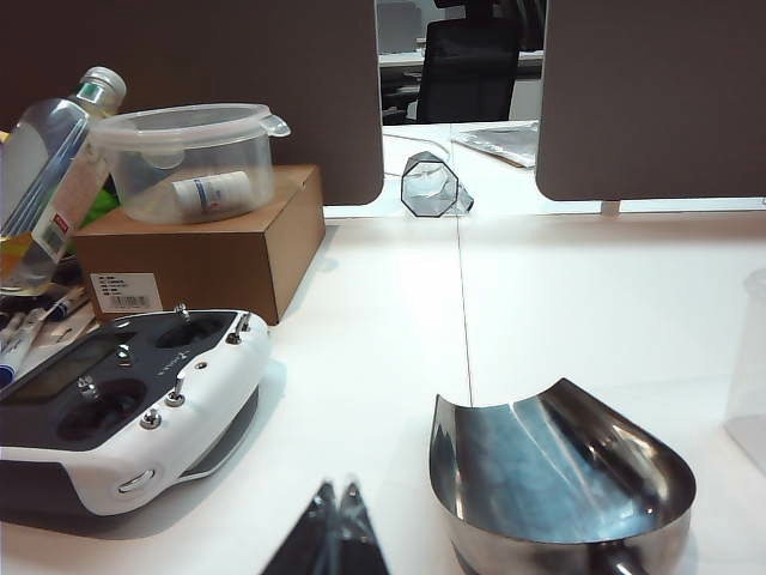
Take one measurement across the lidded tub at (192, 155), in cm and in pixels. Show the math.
True size: about 13.7 cm
Edges: (111, 172), (270, 157)
Size in the image = sqrt((270 - 111)^2 + (172 - 157)^2) = 160 px
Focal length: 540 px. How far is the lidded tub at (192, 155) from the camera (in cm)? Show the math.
Depth = focal length * true size / size in the image = 540 * 13.7 / 160 = 46.2 cm
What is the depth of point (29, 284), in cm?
44.4
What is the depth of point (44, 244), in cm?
45.0
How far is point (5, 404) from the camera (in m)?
0.310
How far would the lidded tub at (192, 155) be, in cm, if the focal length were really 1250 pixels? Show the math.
Depth = focal length * true size / size in the image = 1250 * 13.7 / 160 = 107.0 cm
